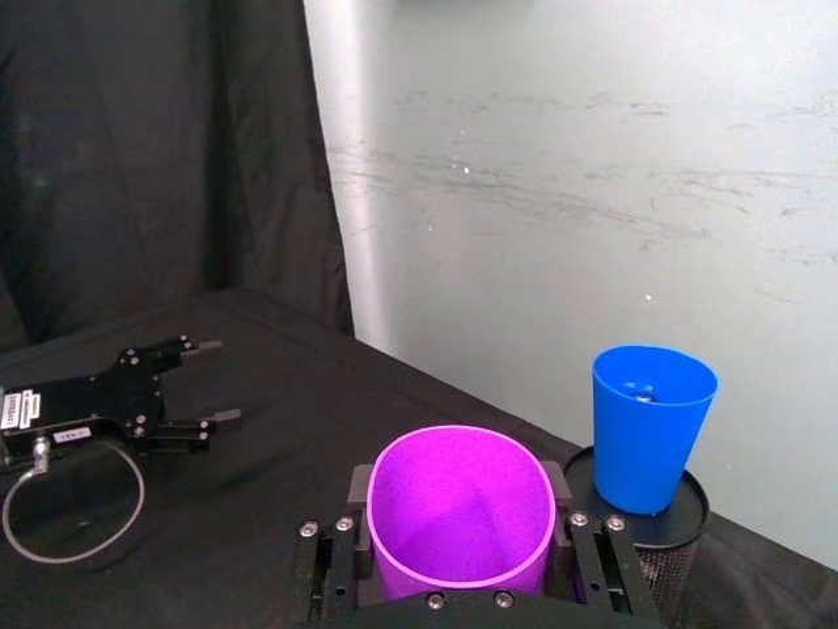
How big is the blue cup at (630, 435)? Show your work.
Actual size ~ 9.5 cm
Edge pixels: (605, 499), (666, 348)
Apparent size = sqrt((666 - 605)**2 + (499 - 348)**2) = 163 px
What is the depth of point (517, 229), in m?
0.814
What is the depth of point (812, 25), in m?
0.497
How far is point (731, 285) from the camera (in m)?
0.623
